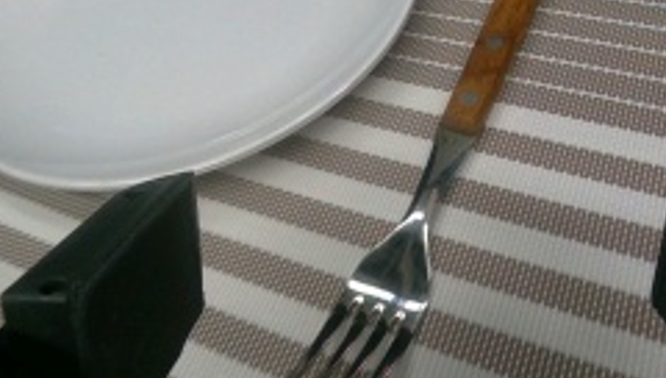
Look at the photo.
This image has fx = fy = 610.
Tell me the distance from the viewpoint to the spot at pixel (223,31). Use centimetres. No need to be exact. Roughly 25 cm
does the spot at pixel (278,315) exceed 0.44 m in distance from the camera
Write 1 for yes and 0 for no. 0
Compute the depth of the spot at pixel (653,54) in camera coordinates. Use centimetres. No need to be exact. Roughly 21 cm
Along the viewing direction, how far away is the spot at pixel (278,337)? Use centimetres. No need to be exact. Roughly 18 cm
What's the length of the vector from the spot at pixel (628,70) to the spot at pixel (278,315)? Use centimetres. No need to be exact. Roughly 14 cm
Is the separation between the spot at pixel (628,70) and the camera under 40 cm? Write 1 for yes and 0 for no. 1
